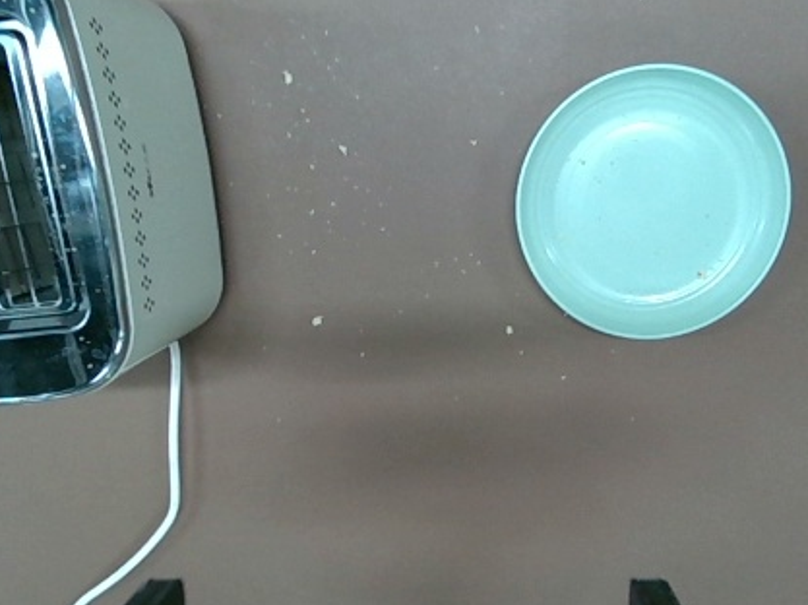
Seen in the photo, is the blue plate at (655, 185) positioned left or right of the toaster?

right

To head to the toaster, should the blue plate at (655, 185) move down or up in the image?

up

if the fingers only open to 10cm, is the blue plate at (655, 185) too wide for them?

yes

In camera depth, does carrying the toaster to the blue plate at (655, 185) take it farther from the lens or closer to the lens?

farther

